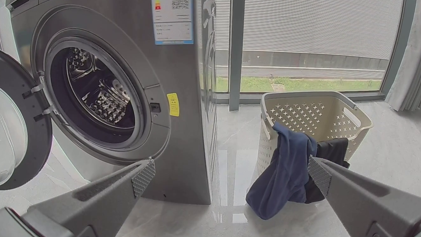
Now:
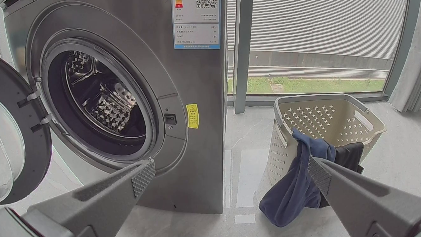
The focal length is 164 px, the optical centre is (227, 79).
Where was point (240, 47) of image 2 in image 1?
[232, 46]
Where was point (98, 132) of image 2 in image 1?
[95, 122]
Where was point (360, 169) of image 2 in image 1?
[346, 165]
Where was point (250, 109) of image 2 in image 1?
[244, 106]
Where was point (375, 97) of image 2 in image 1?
[372, 96]
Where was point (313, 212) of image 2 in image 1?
[300, 207]
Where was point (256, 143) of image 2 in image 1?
[248, 139]
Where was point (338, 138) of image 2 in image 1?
[329, 135]
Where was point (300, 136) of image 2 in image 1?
[279, 129]
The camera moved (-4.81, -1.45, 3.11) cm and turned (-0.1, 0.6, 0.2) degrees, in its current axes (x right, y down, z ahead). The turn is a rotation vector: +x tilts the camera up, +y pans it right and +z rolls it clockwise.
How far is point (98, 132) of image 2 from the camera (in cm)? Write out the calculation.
Match in image 1: (95, 122)
Lens distortion: too large to triangulate
Depth ≈ 39.8 cm
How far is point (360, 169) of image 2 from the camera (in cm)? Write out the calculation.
Match in image 1: (346, 165)
Lens distortion: too large to triangulate
Depth ≈ 40.6 cm
